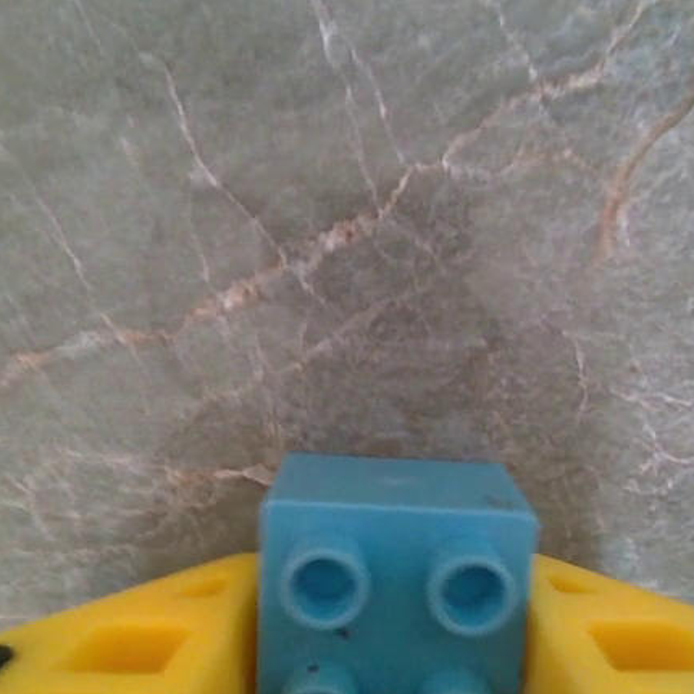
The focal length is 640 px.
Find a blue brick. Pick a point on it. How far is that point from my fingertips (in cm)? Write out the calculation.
Where the fingertips would meet: at (384, 583), depth: about 9.4 cm
Blue brick: at (396, 572), depth: about 7.2 cm
Forward = object depth - fingertip depth = 7.2 - 9.4 = -2.2 cm
Right of the fingertips: about 0.1 cm
Down from the fingertips: about -0.9 cm
Total distance = sqrt(forward^2 + right^2 + down^2) = sqrt((-2.2)^2 + 0.1^2 + (-0.9)^2) = 2.4 cm
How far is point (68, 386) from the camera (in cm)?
8.9
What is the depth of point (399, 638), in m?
0.073
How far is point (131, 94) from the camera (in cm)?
8.4
